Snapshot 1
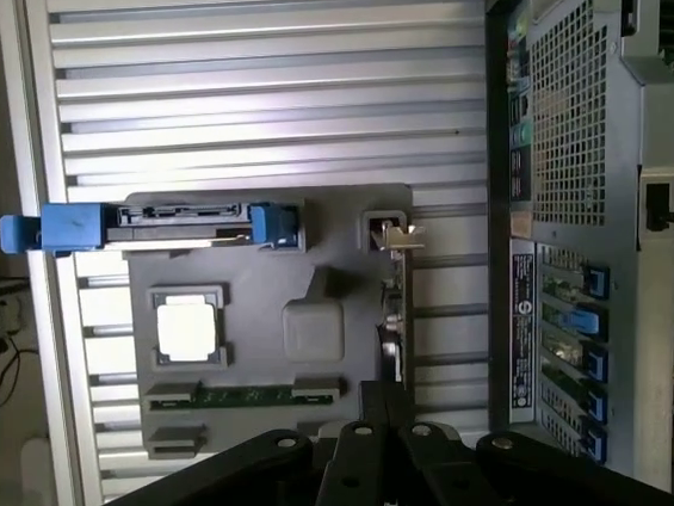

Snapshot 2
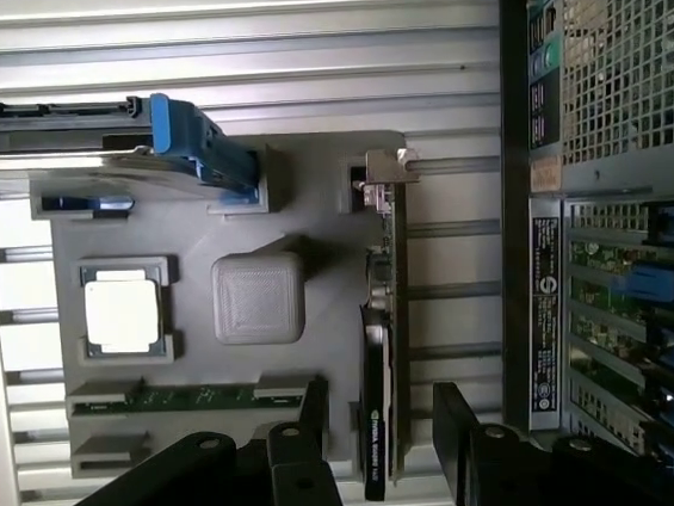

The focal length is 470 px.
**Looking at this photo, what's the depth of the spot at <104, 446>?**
278 mm

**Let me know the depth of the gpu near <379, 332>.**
217 mm

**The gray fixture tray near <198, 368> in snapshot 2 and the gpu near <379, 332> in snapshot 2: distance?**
135 mm

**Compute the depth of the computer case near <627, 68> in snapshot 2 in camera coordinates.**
175 mm

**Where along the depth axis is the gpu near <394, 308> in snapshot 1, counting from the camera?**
291 mm

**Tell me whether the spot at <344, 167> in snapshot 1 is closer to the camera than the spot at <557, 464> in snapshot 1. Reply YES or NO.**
NO

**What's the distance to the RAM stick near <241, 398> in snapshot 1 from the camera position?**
353 mm

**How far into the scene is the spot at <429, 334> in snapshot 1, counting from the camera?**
371 mm

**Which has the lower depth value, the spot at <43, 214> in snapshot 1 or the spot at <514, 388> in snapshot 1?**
The spot at <43, 214> in snapshot 1

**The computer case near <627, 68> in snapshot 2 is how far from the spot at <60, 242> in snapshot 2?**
309 mm

